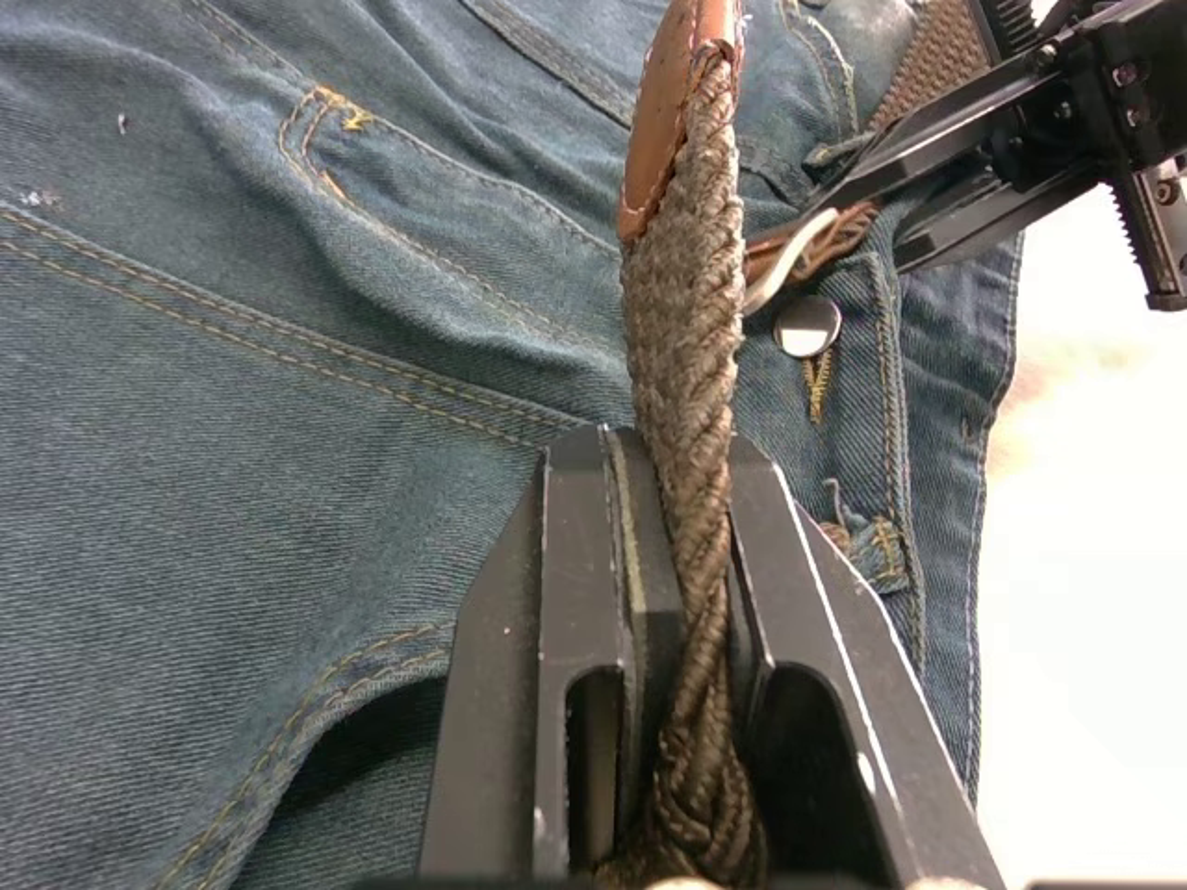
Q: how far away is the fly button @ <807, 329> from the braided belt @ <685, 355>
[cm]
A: Just about 14.3 cm.
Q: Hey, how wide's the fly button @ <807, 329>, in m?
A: roughly 0.018 m
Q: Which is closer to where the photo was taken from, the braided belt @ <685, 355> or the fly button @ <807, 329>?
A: The braided belt is closer.
